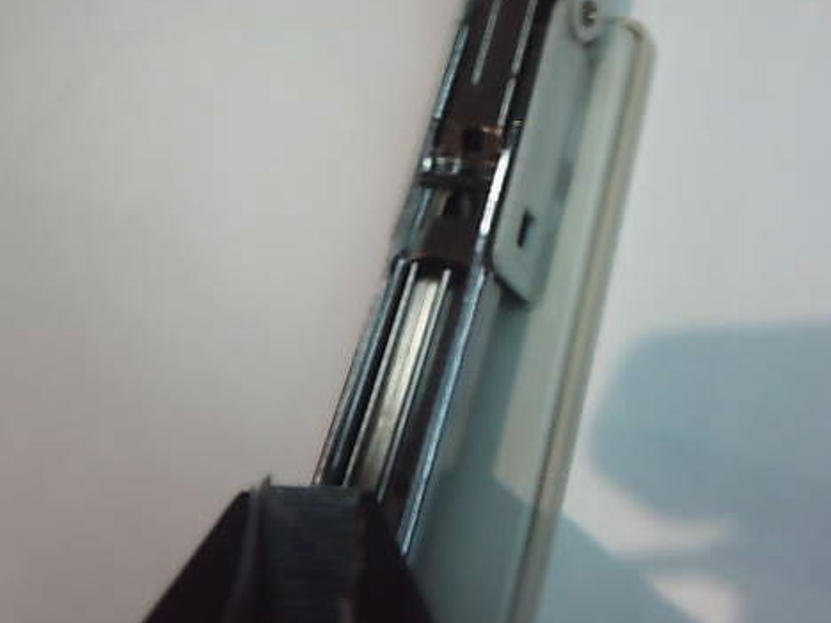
The z-distance from the camera to the silver magazine channel at (414, 377) is 12 centimeters.
To reach the silver magazine channel at (414, 377), the hand has to go right.
